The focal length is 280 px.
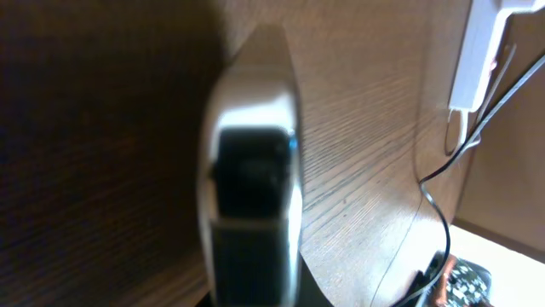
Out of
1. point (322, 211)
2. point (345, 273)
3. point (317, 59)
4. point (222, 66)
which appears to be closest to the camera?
point (222, 66)

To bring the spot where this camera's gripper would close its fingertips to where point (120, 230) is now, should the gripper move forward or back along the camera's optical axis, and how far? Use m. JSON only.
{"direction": "back", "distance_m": 0.024}

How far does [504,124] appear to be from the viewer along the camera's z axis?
61.1 centimetres

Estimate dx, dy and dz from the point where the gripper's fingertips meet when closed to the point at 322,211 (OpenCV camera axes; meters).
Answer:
(0.028, -0.003, 0.057)

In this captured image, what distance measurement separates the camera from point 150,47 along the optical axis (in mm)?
65

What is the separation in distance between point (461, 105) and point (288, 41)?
295 millimetres

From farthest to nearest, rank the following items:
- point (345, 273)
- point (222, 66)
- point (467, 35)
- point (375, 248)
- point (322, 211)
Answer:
point (467, 35) → point (375, 248) → point (345, 273) → point (322, 211) → point (222, 66)

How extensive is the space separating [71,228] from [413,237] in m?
0.396

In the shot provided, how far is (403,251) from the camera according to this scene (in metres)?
0.342

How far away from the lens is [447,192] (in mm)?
493

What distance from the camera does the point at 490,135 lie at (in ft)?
2.079

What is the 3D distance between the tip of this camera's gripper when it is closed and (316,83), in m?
0.071

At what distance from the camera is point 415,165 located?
277mm

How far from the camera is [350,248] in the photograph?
0.200 metres

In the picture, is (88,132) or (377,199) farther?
(377,199)

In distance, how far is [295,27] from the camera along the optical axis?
10.1cm

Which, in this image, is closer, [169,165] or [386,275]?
[169,165]

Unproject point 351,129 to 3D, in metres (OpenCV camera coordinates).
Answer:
(0.043, -0.014, 0.153)

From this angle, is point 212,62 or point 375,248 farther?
point 375,248

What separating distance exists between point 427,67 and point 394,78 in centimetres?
7.1

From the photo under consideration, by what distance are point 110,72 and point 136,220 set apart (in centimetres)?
3.8

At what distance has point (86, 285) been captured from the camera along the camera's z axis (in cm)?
6.9

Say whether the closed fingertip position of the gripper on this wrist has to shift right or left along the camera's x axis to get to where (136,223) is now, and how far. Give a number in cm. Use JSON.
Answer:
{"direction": "left", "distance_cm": 3.6}

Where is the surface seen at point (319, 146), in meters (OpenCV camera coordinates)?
(0.023, -0.004, 0.133)

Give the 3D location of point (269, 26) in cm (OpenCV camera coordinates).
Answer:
(-0.1, -4.2, 9.1)

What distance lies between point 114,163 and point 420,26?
0.209m

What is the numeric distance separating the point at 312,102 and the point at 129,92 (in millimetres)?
75
